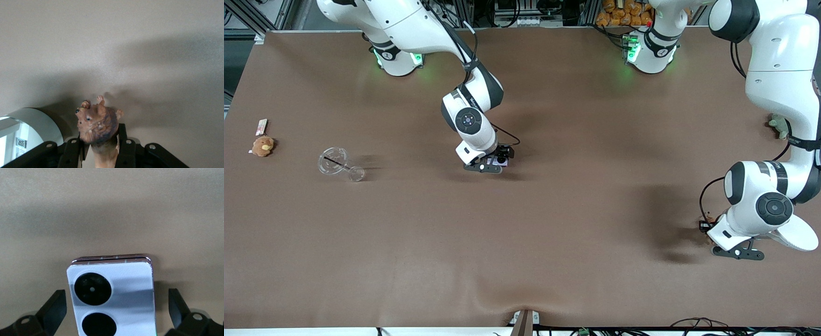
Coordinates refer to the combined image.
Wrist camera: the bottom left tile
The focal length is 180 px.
**Fingertips to the lavender phone at column 119, row 293, what's the distance? A rough figure will do.**
2 cm

